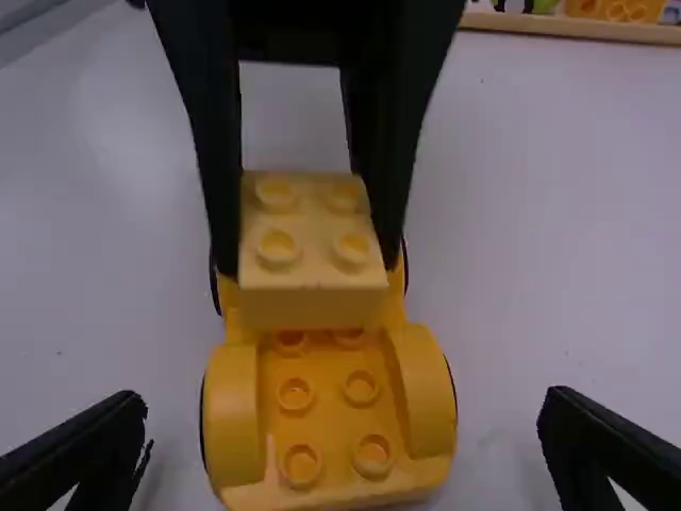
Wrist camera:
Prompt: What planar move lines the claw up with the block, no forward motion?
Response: Left: 0.8 cm, up: 3.3 cm

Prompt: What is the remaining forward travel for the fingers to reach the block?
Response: 1.4 cm

